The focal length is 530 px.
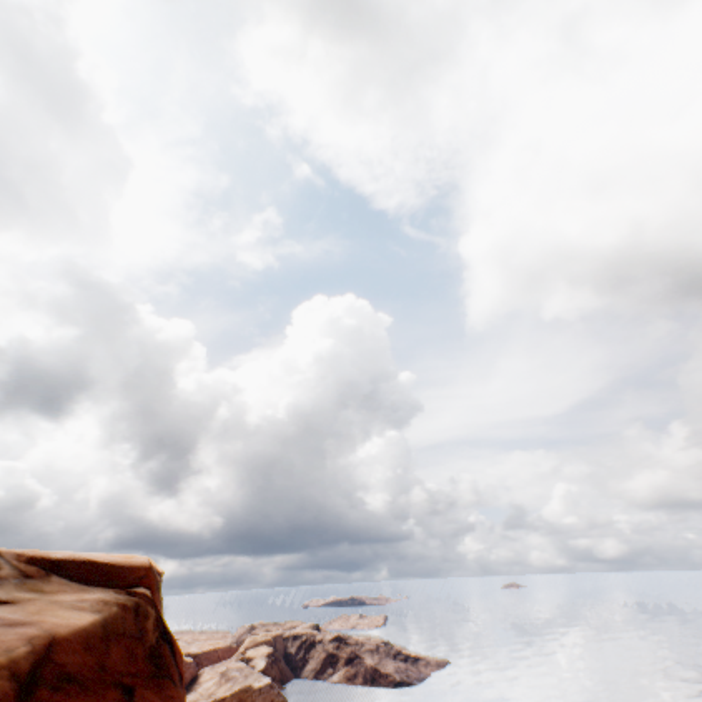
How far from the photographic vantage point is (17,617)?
25.9 ft

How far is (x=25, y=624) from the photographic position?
7812 mm

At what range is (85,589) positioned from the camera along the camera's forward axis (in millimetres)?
9566

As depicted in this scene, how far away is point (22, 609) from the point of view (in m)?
8.17

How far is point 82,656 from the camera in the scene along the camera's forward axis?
26.0 feet

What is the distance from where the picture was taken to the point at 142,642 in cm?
915

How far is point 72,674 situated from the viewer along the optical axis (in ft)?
24.6
